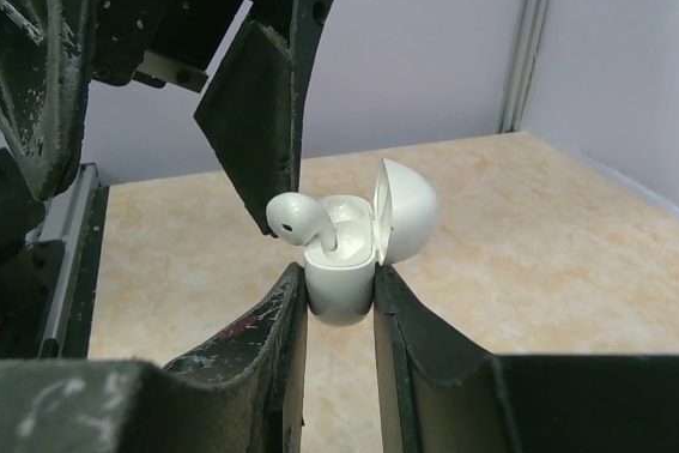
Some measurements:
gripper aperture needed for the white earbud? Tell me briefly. The white earbud: about 1.9 cm.
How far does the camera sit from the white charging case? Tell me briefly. 12.5 cm or so.
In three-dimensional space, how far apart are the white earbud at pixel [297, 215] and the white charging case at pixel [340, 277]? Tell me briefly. 2.1 cm or so.
